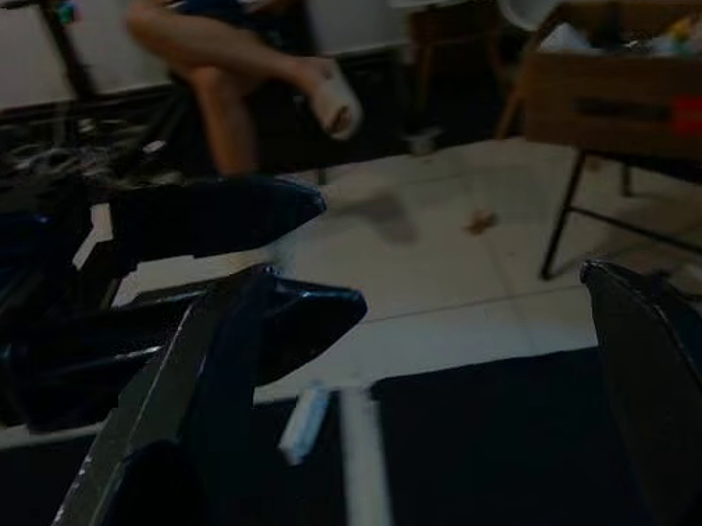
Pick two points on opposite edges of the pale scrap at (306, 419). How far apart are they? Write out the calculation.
Actual span ~ 14.3 cm
Opposite edges: (288, 461), (322, 386)
Span in pixels = sqrt((322 - 288)**2 + (461 - 386)**2) = 82 px
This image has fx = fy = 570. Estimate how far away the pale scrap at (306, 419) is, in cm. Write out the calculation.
Distance = focal length * actual span / span in pixels = 570 * 14.3 / 82 = 99.4 cm
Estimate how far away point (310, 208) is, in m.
0.18
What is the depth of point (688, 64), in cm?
82.6
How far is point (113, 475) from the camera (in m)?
0.06
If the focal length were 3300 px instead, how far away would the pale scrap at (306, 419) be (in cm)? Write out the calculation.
Distance = focal length * actual span / span in pixels = 3300 * 14.3 / 82 = 575.5 cm
